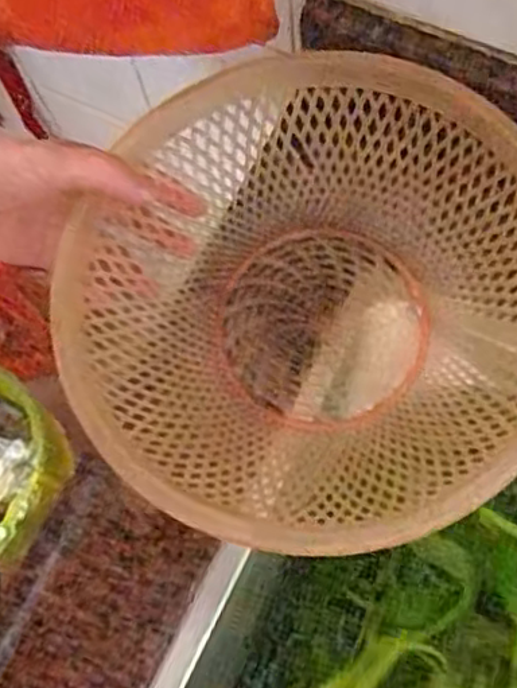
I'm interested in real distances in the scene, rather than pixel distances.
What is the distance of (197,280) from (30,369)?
781mm

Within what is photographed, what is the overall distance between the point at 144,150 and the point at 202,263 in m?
0.078

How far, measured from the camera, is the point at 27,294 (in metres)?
1.158

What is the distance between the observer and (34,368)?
118.3 cm

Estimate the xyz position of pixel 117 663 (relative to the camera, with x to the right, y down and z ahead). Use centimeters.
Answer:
(-7.1, 16.0, 41.4)

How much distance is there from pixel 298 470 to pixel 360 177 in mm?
177

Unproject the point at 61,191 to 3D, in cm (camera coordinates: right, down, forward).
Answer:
(-9.8, -7.6, 39.0)

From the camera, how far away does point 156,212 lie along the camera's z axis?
44.6 cm

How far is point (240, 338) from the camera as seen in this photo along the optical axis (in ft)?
1.508

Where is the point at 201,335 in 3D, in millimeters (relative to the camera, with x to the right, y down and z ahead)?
(-33, -5, 459)

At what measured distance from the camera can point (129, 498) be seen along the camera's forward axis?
440mm

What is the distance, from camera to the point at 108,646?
41.6cm

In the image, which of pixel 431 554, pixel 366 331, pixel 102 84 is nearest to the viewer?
pixel 366 331

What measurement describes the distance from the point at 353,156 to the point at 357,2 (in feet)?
0.290

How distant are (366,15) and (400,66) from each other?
53 mm

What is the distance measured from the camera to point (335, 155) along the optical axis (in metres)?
0.458

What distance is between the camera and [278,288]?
18.32 inches

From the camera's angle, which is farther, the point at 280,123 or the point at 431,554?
the point at 431,554

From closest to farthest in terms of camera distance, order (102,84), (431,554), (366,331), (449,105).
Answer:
(449,105)
(366,331)
(431,554)
(102,84)

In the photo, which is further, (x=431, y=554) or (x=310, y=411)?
(x=431, y=554)

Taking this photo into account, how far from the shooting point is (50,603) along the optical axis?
42.4 cm

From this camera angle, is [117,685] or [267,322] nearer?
[117,685]

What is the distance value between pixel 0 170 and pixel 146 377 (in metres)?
0.130
